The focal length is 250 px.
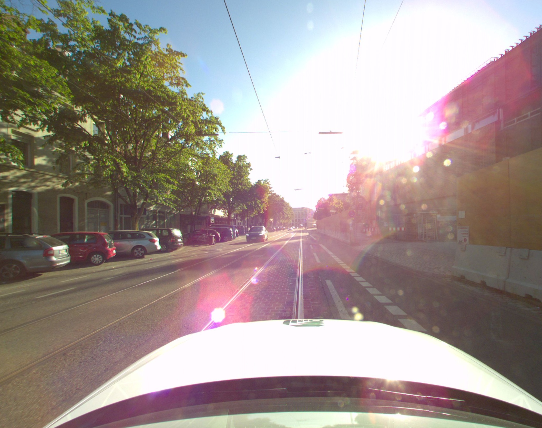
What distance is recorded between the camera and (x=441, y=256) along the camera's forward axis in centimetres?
1070

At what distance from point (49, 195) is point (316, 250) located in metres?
16.4

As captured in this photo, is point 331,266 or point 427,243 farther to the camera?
point 427,243

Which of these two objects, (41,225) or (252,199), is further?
(252,199)

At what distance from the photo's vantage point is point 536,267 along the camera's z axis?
4.32 metres

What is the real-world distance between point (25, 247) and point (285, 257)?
9222mm

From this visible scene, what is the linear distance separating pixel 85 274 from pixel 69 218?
11.2 m

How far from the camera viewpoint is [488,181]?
575cm

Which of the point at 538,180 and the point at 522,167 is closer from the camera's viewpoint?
the point at 538,180

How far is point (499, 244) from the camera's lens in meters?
5.32

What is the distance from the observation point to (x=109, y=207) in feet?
70.1

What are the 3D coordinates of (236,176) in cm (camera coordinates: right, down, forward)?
(-433, -492, 3477)

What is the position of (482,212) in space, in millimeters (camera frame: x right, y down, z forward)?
(5571, -37, 5909)

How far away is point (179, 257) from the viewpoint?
14220mm

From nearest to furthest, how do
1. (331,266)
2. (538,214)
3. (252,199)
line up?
(538,214)
(331,266)
(252,199)

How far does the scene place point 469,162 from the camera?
2844 centimetres

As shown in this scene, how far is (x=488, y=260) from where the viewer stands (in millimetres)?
5607

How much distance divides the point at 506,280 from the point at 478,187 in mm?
2512

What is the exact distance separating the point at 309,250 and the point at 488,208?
1067 cm

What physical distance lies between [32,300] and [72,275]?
3.97 meters

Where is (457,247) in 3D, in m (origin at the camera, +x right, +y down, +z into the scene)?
(5.70, 1.02, 6.92)

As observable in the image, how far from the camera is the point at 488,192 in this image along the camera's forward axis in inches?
225

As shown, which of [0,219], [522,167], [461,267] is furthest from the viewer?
[0,219]
